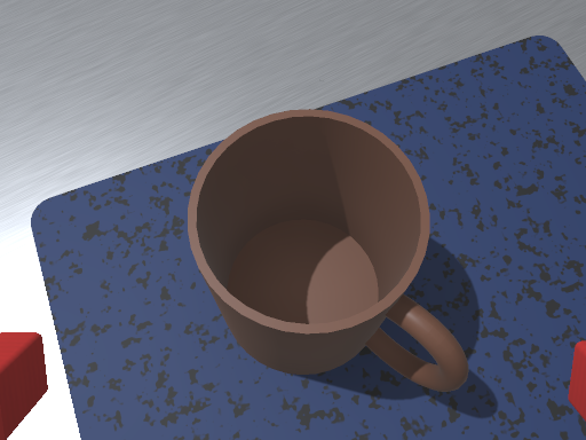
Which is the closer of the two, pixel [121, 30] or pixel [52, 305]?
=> I'd say pixel [52, 305].
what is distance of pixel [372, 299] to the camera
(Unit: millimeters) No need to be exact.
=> I'd say 276 mm.
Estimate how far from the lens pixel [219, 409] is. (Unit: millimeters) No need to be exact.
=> Pixel [219, 409] sits about 260 mm away.
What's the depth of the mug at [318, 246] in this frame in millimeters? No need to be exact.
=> It's about 286 mm away.
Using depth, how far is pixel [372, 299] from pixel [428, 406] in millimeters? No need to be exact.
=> I get 55 mm.
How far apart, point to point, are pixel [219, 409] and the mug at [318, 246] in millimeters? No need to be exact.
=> They're about 91 mm apart.
